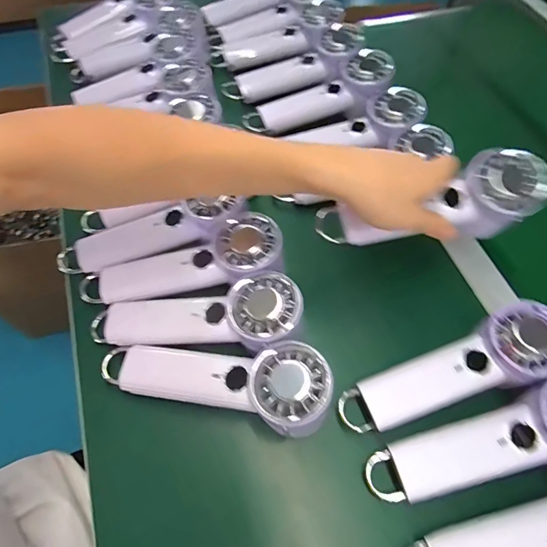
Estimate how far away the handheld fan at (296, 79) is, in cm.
52.3
